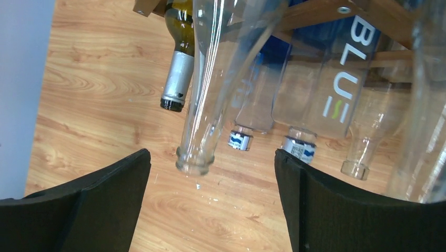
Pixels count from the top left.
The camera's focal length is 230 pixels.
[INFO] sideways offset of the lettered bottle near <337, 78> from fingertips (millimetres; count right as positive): 110
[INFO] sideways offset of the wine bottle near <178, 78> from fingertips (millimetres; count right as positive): -44
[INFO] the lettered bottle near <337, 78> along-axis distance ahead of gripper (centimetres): 8
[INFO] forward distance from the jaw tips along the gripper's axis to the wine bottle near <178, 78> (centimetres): 13
